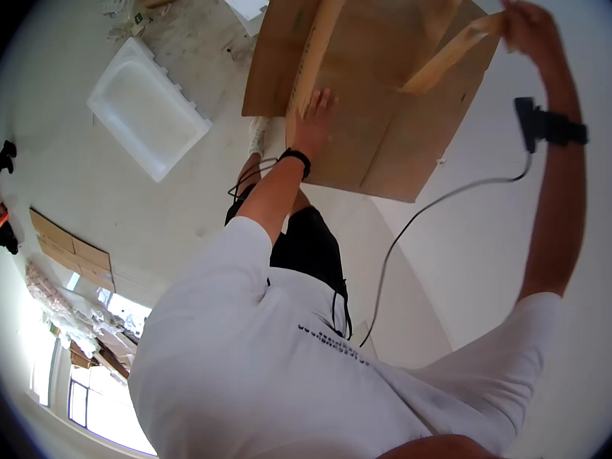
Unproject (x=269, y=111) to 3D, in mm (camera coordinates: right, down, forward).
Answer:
(-182, -559, 1023)

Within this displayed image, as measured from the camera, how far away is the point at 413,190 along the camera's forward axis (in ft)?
2.553

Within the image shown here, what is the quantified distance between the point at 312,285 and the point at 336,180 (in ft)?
1.104

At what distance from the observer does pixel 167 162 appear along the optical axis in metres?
1.075

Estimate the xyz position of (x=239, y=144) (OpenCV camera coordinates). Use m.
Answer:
(-0.357, -0.440, 1.147)

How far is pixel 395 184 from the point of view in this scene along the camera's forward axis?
0.754 meters

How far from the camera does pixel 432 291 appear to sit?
864 mm

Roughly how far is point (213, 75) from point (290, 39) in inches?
16.74

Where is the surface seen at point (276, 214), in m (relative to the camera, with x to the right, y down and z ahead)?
(-0.047, -0.024, 0.375)

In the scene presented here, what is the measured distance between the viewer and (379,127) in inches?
23.74

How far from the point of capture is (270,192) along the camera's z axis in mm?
378

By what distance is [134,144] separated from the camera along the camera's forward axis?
92.9 centimetres

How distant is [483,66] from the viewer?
43.5 centimetres

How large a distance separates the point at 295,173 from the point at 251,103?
2.331 ft

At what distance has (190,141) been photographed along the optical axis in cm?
106.3
